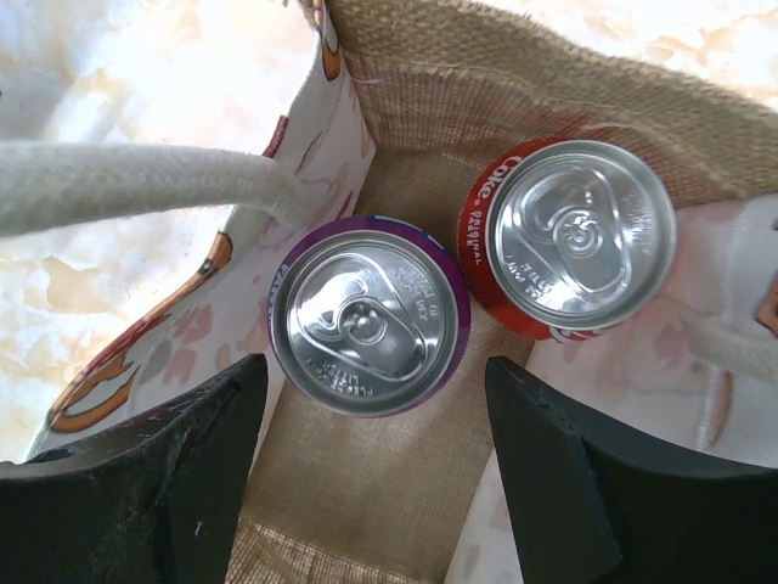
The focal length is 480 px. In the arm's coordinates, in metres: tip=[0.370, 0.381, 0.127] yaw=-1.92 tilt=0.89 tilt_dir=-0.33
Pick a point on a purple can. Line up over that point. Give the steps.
Purple can: at (367, 316)
Going straight down, the gripper lands at: (376, 360)
Error right in the image: about -0.003 m
Error up in the image: about 0.014 m
Image right, in the arm's axes = (cos(yaw), sin(yaw)) = (cos(-1.92), sin(-1.92)) = (-0.342, -0.940)
Image up, in the arm's axes = (-sin(yaw), cos(yaw)) = (0.940, -0.342)
Move = error right * image right + error up * image up = -0.003 * (-0.342, -0.940) + 0.014 * (0.940, -0.342) = (0.014, -0.002) m
Target = tip + move = (0.370, 0.381) + (0.014, -0.002) = (0.384, 0.379) m
Length of the move = sqrt(0.014^2 + (-0.002)^2) = 0.014 m
Lined up before moving (within 0.02 m)? 0.014 < 0.02, so yes
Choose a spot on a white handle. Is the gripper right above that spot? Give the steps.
White handle: at (146, 183)
Going straight down, the gripper lands at: (376, 360)
Error right in the image: about -0.029 m
Error up in the image: about 0.034 m
Image right, in the arm's axes = (cos(yaw), sin(yaw)) = (cos(-1.92), sin(-1.92)) = (-0.342, -0.940)
Image up, in the arm's axes = (-sin(yaw), cos(yaw)) = (0.940, -0.342)
Move = error right * image right + error up * image up = -0.029 * (-0.342, -0.940) + 0.034 * (0.940, -0.342) = (0.042, 0.016) m
Target = tip + move = (0.370, 0.381) + (0.042, 0.016) = (0.412, 0.397) m
Length of the move = sqrt(0.042^2 + 0.016^2) = 0.045 m
Lined up (within 0.02 m)? 0.045 >= 0.02, so no
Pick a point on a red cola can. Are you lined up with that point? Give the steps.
Red cola can: at (571, 242)
Going straight down, the gripper lands at: (376, 360)
Error right in the image: about 0.055 m
Error up in the image: about 0.036 m
Image right, in the arm's axes = (cos(yaw), sin(yaw)) = (cos(-1.92), sin(-1.92)) = (-0.342, -0.940)
Image up, in the arm's axes = (-sin(yaw), cos(yaw)) = (0.940, -0.342)
Move = error right * image right + error up * image up = 0.055 * (-0.342, -0.940) + 0.036 * (0.940, -0.342) = (0.015, -0.064) m
Target = tip + move = (0.370, 0.381) + (0.015, -0.064) = (0.385, 0.317) m
Length of the move = sqrt(0.015^2 + (-0.064)^2) = 0.066 m
Lined up (within 0.02 m)? 0.066 >= 0.02, so no
